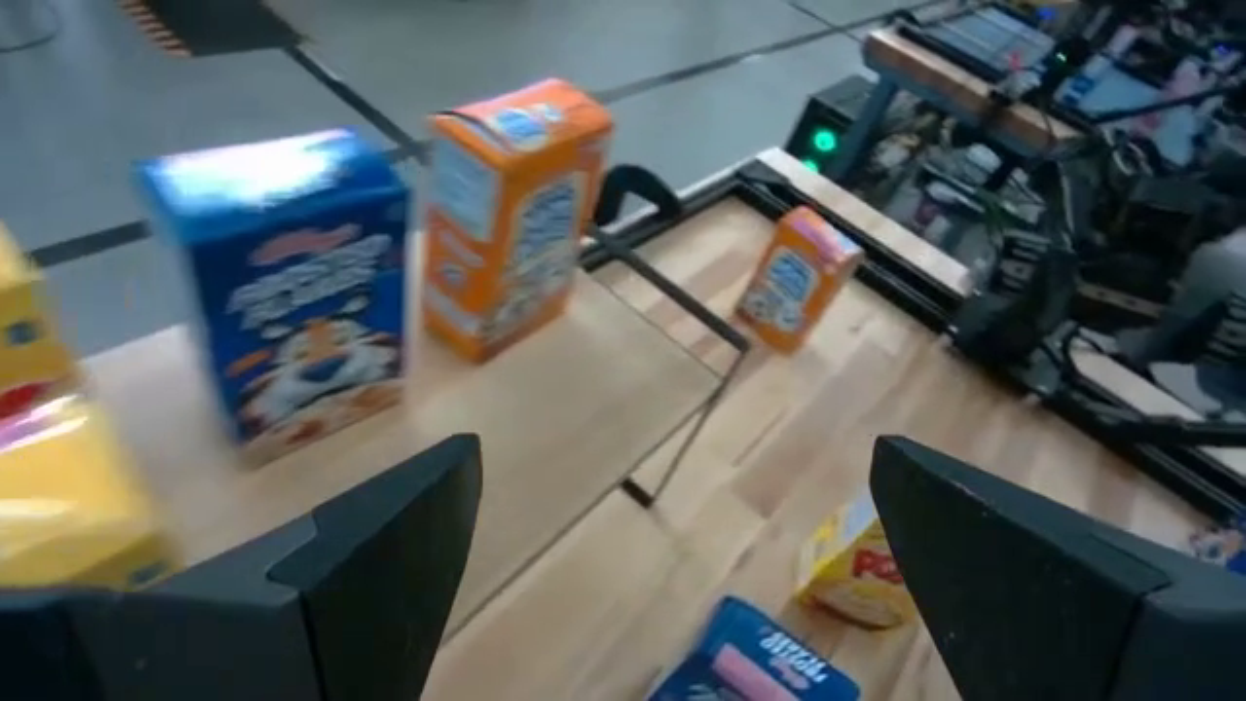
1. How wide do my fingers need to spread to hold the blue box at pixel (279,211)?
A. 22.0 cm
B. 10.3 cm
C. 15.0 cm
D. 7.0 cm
D
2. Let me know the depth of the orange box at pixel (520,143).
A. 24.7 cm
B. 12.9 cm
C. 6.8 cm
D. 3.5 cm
A
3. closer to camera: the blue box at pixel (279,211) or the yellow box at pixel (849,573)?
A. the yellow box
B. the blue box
B
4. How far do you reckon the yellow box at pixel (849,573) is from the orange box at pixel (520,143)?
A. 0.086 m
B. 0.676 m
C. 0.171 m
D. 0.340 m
D
